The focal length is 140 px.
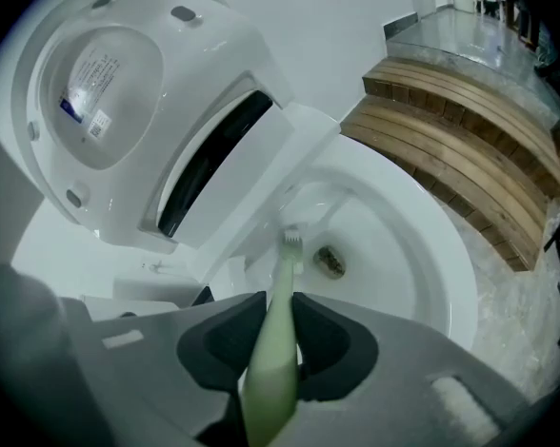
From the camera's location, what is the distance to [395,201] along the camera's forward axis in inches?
5.92

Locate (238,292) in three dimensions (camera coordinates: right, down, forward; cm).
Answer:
(-7.7, 12.8, 24.6)

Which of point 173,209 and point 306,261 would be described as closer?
point 173,209

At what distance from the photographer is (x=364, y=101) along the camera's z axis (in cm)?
52.4

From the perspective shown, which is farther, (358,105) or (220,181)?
(358,105)

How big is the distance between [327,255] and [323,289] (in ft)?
0.335

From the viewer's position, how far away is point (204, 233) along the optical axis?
0.788 ft

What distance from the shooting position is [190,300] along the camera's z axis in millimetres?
749

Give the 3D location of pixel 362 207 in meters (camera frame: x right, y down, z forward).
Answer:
(0.159, -0.031, 0.257)

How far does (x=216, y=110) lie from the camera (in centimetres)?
16.4

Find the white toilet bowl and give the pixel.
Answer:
(424, 271)

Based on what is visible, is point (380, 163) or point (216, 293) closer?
point (380, 163)

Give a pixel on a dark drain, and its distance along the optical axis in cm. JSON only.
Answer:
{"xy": [330, 261], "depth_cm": 40.7}

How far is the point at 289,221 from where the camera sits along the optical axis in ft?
1.145

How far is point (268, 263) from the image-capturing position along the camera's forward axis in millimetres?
351

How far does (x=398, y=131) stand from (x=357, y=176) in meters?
0.518

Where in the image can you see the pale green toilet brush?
(271, 357)

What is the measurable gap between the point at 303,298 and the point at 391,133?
2.220 feet

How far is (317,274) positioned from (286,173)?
29.2 centimetres

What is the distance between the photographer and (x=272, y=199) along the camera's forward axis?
0.232 meters
